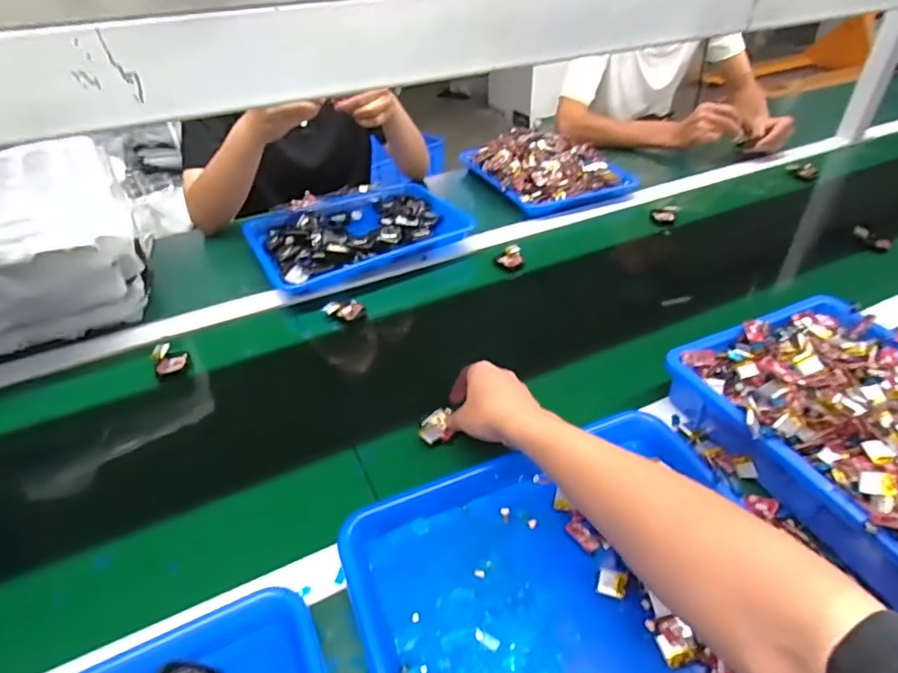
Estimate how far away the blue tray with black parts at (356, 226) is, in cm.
87.2
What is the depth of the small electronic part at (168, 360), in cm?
66.3
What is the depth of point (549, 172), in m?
1.010
